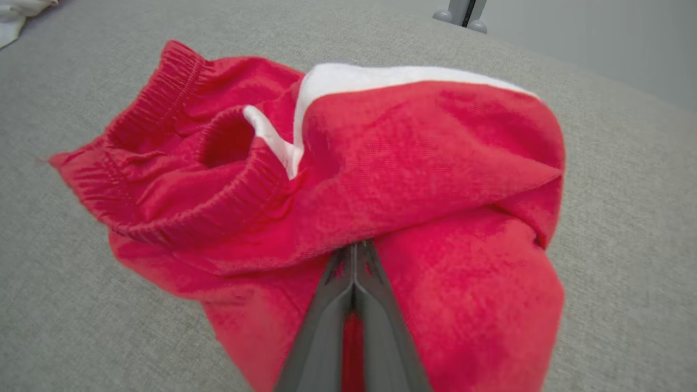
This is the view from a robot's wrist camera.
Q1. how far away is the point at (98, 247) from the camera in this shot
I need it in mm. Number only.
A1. 125

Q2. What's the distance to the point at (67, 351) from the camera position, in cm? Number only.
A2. 10.7

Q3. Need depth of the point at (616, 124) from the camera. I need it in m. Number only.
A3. 0.188

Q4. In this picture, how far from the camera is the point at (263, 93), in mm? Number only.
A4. 154

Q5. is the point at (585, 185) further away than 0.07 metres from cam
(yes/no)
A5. Yes.

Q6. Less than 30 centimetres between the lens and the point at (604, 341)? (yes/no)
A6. Yes.

